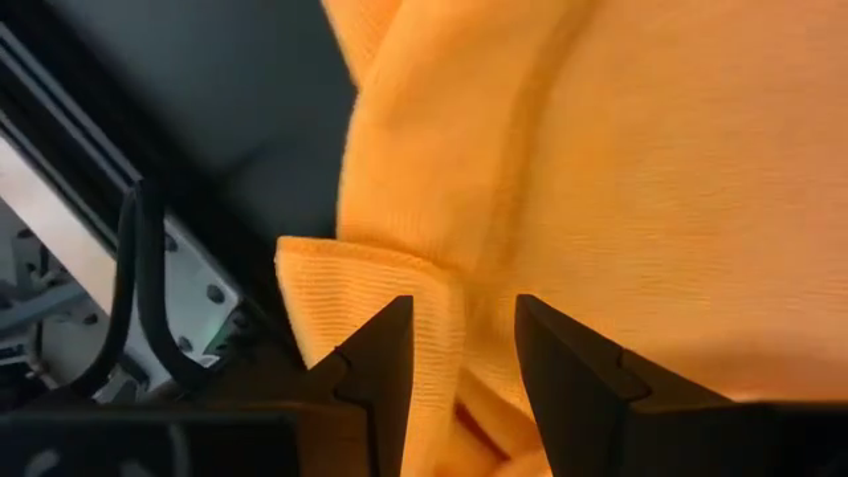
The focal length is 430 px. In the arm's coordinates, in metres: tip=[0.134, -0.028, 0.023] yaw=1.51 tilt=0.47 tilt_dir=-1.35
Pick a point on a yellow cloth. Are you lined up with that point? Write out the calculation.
Yellow cloth: pixel (596, 164)
Going straight down, the gripper lands at: (486, 288)
Error right in the image ~ 0.023 m
Error up in the image ~ 0.036 m
Image right, in the arm's axes = (cos(yaw), sin(yaw)) = (cos(1.51), sin(1.51)) = (0.061, 0.998)
Image up, in the arm's axes = (-sin(yaw), cos(yaw)) = (-0.998, 0.061)
Move = error right * image right + error up * image up = 0.023 * (0.061, 0.998) + 0.036 * (-0.998, 0.061) = (-0.035, 0.025) m
New position = tip + move = (0.134, -0.028) + (-0.035, 0.025) = (0.099, -0.003) m
Distance to move = sqrt((-0.035)**2 + 0.025**2) = 0.043 m
Lined up (within 0.02 m)? 0.043 >= 0.02, so no
